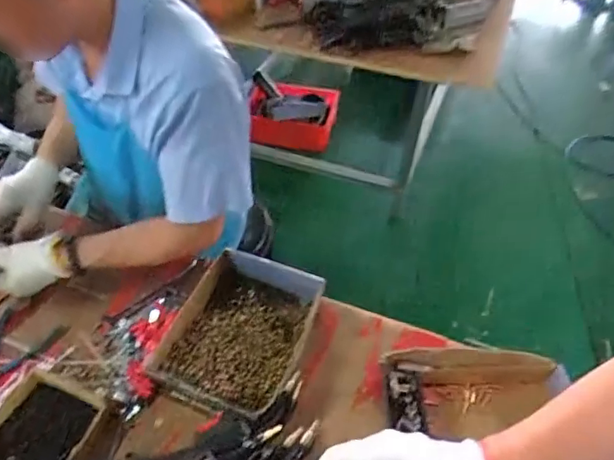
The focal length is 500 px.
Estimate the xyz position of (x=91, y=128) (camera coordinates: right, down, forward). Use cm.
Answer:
(-35.4, -16.6, 79.6)

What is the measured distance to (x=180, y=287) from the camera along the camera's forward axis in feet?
2.76

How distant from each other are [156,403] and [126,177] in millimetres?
386

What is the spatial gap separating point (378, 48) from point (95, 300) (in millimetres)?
975

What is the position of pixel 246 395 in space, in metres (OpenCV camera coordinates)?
(-0.088, 0.241, 0.721)

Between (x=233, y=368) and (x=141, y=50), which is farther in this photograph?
(x=233, y=368)

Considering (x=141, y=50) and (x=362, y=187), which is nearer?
(x=141, y=50)

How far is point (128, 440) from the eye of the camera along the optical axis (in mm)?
676

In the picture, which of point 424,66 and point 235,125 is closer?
point 235,125

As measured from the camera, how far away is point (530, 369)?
705 mm

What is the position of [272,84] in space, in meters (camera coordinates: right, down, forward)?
(-0.168, -0.690, 2.372)

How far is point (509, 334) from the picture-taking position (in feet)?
5.78

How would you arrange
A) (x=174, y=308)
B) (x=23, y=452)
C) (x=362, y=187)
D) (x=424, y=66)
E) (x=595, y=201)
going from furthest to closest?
(x=595, y=201) > (x=362, y=187) > (x=424, y=66) > (x=174, y=308) > (x=23, y=452)

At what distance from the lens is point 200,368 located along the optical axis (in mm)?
730

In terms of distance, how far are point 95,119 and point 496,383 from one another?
0.72 meters

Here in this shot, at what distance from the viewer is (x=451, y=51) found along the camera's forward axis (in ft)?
4.69

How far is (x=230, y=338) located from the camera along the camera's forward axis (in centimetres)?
77.4

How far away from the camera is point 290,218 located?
83.11 inches

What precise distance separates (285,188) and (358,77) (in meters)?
0.56

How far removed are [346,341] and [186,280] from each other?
11.50 inches

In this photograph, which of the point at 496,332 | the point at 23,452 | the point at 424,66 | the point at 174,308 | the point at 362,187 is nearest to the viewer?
the point at 23,452

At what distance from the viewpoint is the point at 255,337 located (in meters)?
0.78

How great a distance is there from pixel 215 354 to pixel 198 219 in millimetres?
224
